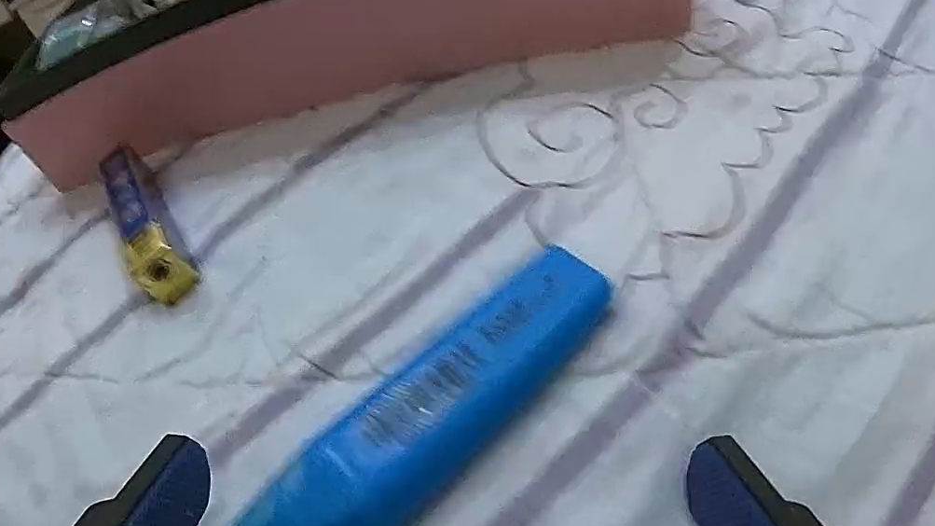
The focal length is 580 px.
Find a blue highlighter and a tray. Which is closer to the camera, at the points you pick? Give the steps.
Blue highlighter: pixel (423, 420), depth ≈ 11.1 cm
Tray: pixel (363, 42), depth ≈ 18.3 cm
Compare the depths: 11.1 < 18.3
Closer: blue highlighter
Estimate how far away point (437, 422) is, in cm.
11.1
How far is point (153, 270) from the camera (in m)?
0.156
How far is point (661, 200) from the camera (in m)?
0.142
